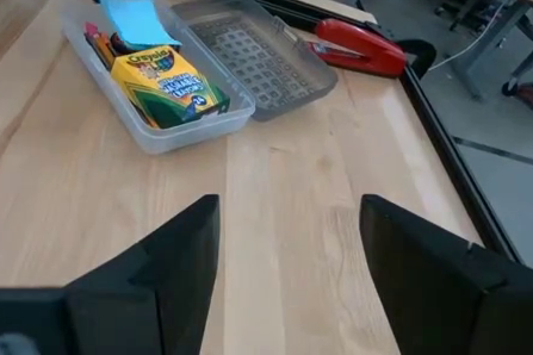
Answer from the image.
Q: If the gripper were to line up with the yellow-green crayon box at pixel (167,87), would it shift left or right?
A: Hmm, left.
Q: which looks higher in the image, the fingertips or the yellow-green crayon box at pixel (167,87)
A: In the image, the yellow-green crayon box at pixel (167,87) appears higher than the fingertips.
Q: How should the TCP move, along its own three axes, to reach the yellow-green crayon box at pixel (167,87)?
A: Shift 3.6 inches left, 1.0 inches down and 10.6 inches forward.
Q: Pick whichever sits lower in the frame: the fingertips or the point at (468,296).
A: In the frame, the point at (468,296) appears lower than the fingertips.
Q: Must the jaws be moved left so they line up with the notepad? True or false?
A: True
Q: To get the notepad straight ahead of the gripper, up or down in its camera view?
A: Direction: up.
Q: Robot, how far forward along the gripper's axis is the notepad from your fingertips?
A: 14.8 inches more.
